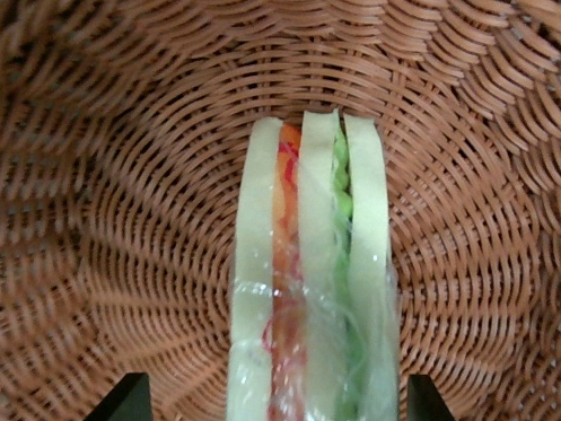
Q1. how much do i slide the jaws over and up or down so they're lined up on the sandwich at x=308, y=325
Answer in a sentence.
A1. The offset is 0.01 meters to the right and 0.03 meters up.

